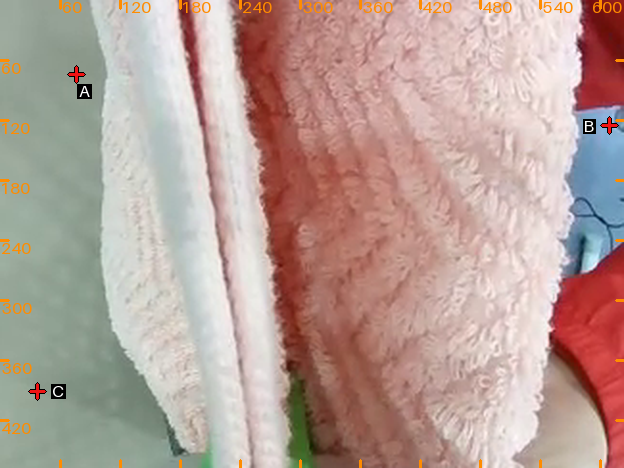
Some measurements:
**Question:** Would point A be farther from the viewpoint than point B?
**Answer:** no

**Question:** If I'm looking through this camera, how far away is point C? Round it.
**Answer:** 0.51 m

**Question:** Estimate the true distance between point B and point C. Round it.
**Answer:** 1.83 m

